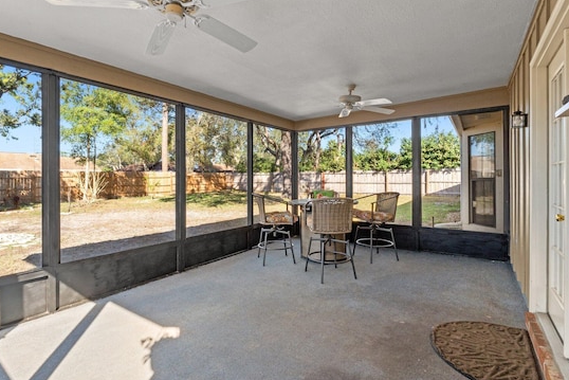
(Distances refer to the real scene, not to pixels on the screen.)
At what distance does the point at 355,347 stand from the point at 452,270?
97.9 inches

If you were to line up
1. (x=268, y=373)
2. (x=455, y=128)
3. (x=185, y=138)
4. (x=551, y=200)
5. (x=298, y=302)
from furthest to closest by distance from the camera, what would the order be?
(x=455, y=128) > (x=185, y=138) > (x=298, y=302) > (x=551, y=200) > (x=268, y=373)

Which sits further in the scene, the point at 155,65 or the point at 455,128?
the point at 455,128

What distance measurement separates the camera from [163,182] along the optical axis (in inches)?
154

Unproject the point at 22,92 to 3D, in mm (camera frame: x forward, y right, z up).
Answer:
(2631, -2393, 890)

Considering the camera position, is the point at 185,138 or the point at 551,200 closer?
the point at 551,200

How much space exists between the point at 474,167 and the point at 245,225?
3.83 m

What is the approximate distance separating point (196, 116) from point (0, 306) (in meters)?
3.01

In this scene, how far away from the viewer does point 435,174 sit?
5146mm

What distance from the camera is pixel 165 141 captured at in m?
3.93

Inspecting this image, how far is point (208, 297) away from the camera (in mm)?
3092

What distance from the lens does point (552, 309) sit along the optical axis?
7.98ft

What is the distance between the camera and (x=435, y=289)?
341cm

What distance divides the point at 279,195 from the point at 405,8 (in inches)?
169

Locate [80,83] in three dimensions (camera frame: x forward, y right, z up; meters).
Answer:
(3.02, -2.11, 1.11)

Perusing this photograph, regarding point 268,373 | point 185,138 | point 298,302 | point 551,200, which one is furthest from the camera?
point 185,138

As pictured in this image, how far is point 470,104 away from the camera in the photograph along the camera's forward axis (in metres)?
4.69

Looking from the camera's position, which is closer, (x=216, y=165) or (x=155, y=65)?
(x=155, y=65)

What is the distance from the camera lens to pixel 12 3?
1977 mm

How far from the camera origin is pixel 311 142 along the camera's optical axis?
21.0 feet

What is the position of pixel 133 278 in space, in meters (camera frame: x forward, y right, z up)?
(3.44, -1.74, -1.02)

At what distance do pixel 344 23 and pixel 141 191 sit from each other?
2.89m

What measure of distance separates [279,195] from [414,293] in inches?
134
